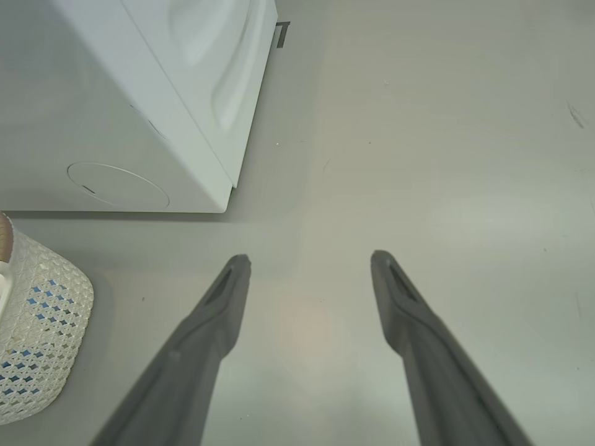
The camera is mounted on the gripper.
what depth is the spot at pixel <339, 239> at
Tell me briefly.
The camera is separated from the spot at pixel <339, 239> by 40.0 cm.

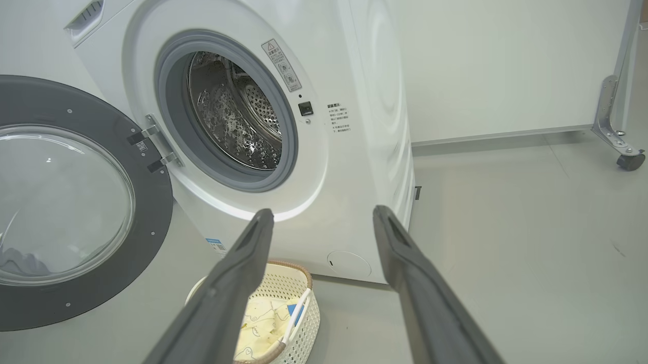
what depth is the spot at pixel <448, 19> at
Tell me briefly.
The camera is separated from the spot at pixel <448, 19> by 76.2 cm.

